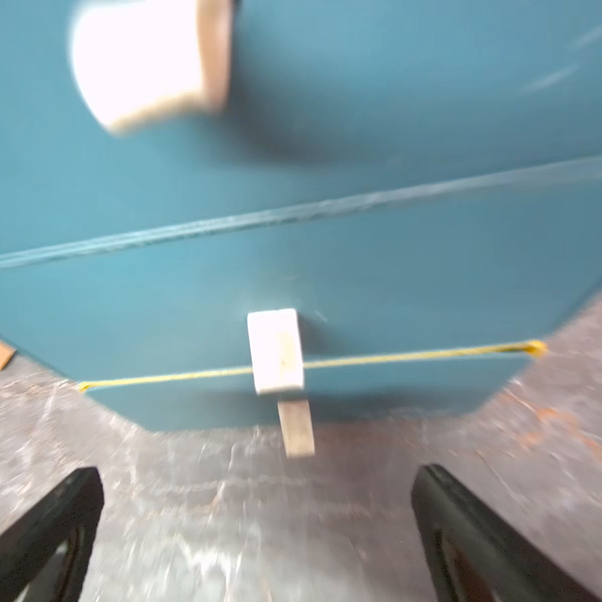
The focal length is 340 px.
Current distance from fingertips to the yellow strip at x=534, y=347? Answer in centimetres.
11 centimetres
